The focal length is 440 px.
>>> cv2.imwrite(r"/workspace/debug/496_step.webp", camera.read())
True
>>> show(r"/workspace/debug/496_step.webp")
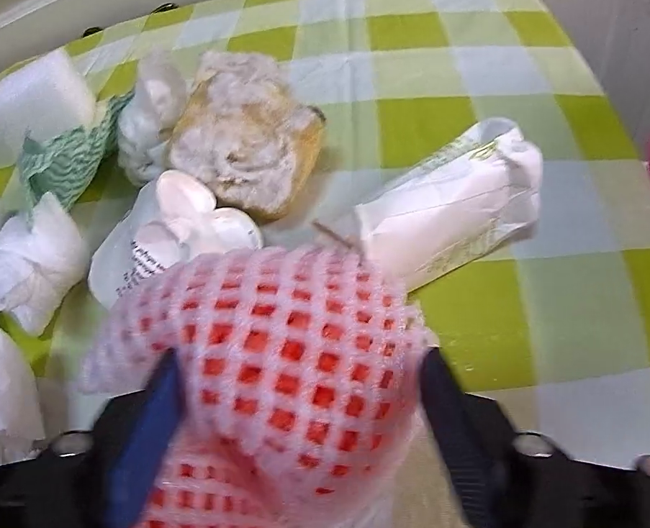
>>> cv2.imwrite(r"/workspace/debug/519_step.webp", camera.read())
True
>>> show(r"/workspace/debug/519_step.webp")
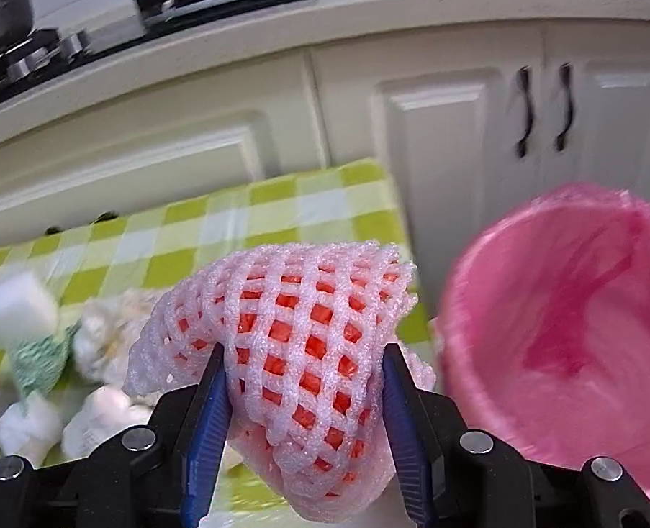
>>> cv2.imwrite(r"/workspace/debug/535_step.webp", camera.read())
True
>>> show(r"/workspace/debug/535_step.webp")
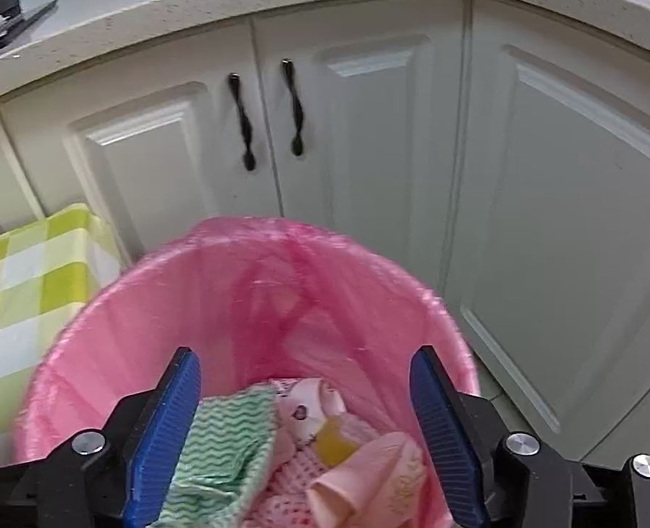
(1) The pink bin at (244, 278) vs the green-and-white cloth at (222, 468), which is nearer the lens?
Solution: green-and-white cloth
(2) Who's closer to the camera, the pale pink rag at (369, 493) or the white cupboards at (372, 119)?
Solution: pale pink rag
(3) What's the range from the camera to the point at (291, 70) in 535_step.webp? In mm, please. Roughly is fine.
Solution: 474
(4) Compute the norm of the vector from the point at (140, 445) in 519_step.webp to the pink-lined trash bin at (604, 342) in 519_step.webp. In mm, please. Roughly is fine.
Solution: 413
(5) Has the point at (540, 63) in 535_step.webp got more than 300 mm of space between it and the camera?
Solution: yep
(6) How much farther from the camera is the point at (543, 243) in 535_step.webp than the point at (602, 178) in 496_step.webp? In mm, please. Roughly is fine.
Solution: 364
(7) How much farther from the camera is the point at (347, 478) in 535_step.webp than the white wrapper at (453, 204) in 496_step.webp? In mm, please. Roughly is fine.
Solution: 79
